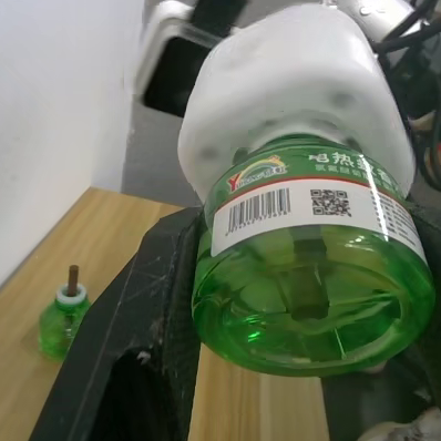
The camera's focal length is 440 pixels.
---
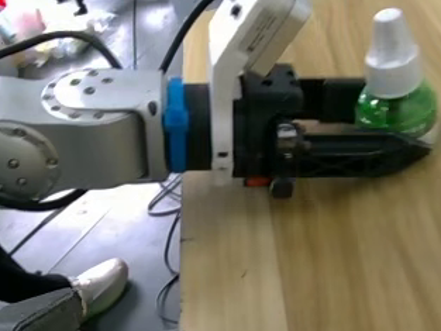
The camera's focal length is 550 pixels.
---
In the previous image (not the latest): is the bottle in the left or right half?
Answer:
right
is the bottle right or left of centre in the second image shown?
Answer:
right
